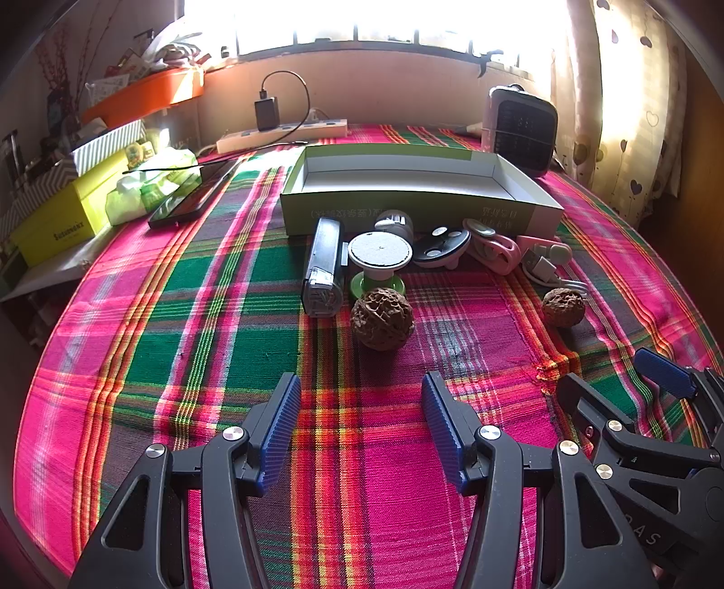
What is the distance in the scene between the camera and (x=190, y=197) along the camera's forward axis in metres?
0.281

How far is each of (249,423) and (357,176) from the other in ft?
0.931

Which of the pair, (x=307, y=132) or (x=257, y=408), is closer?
(x=257, y=408)

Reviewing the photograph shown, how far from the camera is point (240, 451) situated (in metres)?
0.068

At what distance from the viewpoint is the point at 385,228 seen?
0.544 ft

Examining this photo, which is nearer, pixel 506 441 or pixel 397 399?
pixel 506 441

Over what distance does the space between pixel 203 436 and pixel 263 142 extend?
0.503 m

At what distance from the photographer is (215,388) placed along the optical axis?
0.405ft

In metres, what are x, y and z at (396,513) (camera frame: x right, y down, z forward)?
(0.013, 0.080, 0.087)

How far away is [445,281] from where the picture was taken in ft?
0.578

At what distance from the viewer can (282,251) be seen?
0.197 m

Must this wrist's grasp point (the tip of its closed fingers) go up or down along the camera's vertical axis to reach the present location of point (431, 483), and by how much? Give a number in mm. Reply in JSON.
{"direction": "down", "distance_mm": 36}

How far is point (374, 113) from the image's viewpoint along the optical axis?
541 millimetres

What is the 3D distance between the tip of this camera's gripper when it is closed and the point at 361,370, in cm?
0.5

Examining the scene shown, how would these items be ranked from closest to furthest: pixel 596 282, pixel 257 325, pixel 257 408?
pixel 257 408
pixel 257 325
pixel 596 282

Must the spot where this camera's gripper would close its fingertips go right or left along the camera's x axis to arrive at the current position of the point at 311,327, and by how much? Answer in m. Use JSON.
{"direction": "left", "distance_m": 0.027}

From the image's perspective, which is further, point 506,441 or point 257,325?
point 257,325

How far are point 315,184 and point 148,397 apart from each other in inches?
9.90

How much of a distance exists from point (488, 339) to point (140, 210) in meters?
0.388

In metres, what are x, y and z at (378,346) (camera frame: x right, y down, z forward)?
(0.008, 0.018, 0.128)

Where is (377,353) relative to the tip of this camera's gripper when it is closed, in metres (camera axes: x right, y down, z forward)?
(0.008, -0.012, 0.008)

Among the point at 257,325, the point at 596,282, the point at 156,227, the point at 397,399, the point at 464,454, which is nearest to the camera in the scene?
the point at 464,454

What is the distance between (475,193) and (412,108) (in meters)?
0.435

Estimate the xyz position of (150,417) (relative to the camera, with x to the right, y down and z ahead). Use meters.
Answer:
(-0.111, 0.058, 0.107)

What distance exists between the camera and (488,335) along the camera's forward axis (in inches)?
5.73

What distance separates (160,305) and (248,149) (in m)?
0.399

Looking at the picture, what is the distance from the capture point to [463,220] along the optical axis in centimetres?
18.9
